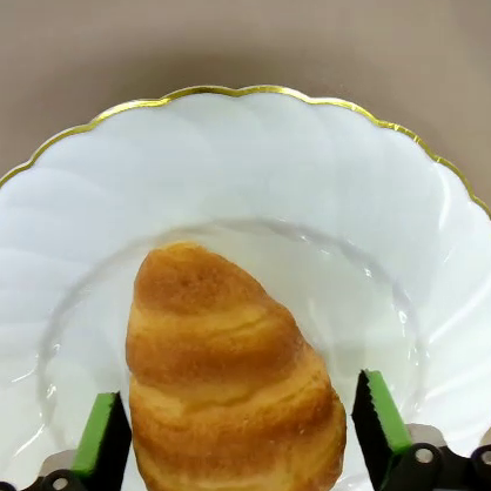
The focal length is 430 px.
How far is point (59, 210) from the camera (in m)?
0.117
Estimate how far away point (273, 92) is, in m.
0.102
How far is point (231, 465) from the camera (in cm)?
10.7
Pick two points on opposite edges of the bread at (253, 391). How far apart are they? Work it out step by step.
Physical size ~ 6.0 cm
Edges: (130, 400), (333, 386)
Apparent size = sqrt((333 - 130)**2 + (400 - 386)**2) = 203 px
